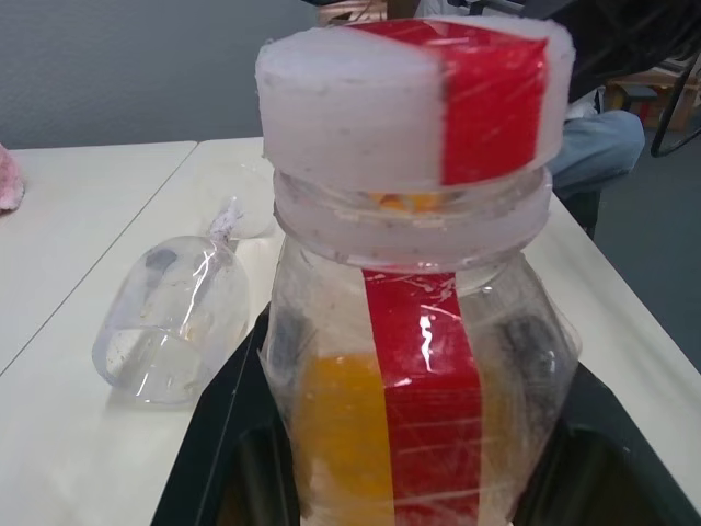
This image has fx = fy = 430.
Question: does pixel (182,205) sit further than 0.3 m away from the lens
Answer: yes

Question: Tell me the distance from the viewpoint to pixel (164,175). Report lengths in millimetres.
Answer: Maybe 479 mm.

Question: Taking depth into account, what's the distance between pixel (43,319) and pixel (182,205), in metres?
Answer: I'd say 0.166 m.

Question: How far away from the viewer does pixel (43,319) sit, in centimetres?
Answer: Maybe 29.1 cm.

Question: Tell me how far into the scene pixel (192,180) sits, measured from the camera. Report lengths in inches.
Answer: That's 18.3 in.

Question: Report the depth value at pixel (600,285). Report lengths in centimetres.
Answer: I'd say 29.6 cm.

